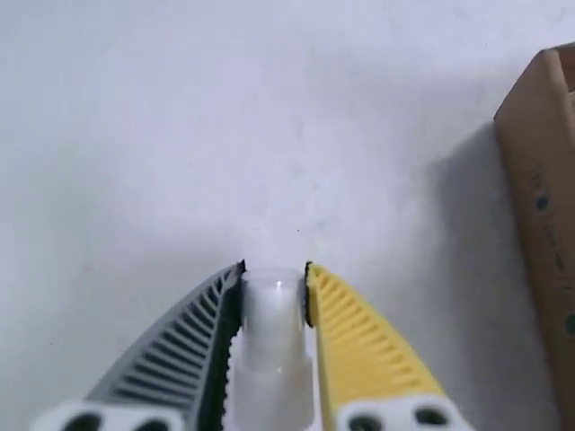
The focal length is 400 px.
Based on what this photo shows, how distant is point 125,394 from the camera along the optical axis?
80 millimetres

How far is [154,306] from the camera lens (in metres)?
0.195

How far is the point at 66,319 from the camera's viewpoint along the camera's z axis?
20.4cm

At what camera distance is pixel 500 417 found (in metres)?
0.156

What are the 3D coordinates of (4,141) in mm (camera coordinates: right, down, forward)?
(-169, -44, 242)

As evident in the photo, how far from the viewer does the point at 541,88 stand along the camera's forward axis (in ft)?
0.469

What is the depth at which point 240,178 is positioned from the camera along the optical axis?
204 millimetres

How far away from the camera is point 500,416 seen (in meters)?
0.156

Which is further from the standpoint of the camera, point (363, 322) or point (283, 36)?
point (283, 36)

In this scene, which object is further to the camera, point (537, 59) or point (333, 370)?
point (537, 59)

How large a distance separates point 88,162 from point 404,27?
0.600ft

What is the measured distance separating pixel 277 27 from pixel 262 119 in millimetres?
55

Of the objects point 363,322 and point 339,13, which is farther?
point 339,13

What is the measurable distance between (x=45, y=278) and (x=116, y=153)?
75mm

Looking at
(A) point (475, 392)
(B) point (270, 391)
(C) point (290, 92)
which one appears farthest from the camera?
(C) point (290, 92)

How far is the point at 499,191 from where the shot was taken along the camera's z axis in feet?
0.581

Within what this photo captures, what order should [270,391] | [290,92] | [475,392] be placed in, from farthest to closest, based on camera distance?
[290,92] → [475,392] → [270,391]

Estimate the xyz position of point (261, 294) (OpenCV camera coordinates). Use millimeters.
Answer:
(-8, 23, 120)

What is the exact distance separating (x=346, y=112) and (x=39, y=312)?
18.5 centimetres

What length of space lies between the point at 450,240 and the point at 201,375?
128 mm

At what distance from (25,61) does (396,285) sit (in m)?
0.260

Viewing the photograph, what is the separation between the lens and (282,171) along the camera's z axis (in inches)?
7.88

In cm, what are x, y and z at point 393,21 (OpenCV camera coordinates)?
(5.4, -10.0, 20.9)
